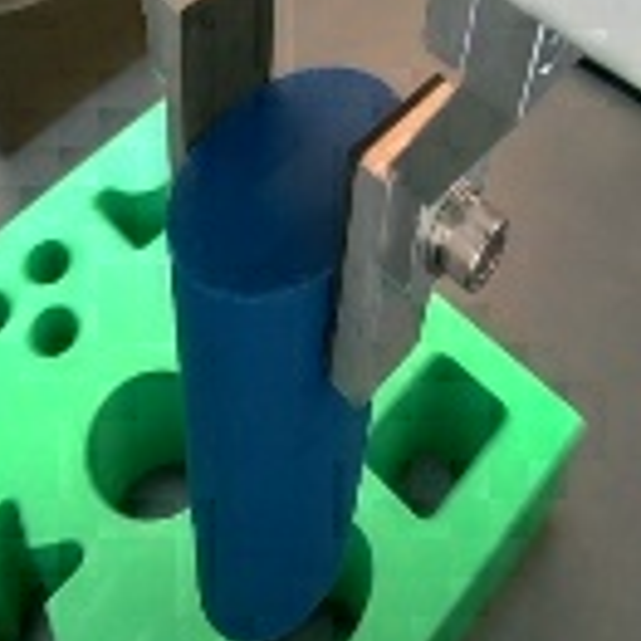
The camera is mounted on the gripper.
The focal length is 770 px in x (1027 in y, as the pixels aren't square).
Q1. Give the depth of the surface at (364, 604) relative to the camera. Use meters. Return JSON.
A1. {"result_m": 0.275}

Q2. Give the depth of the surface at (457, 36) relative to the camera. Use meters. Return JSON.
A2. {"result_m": 0.106}

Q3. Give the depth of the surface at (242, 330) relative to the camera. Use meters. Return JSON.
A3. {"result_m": 0.126}

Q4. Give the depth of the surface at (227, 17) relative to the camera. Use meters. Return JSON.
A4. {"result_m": 0.138}

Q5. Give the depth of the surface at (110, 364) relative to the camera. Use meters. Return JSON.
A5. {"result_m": 0.302}

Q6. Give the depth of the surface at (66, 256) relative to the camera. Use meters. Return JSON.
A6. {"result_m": 0.339}

